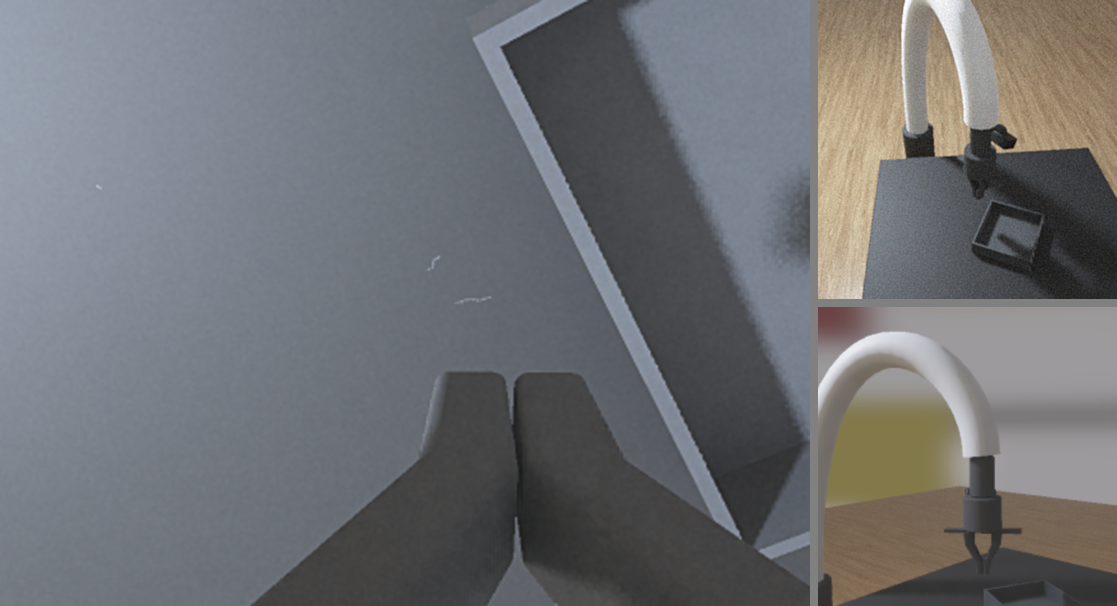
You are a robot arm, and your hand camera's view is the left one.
> Straight-line distance, the spot at column 67, row 135 to the tray @ column 796, row 165? Give it in mm. Format: JSON
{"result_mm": 152}
> Straight-line distance, the spot at column 122, row 101 to the spot at column 450, row 251? Give it in mm. Format: JSON
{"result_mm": 76}
> Straight-line distance, the spot at column 170, row 126 to the spot at column 95, row 25? Give it in mm. Format: JSON
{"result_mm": 24}
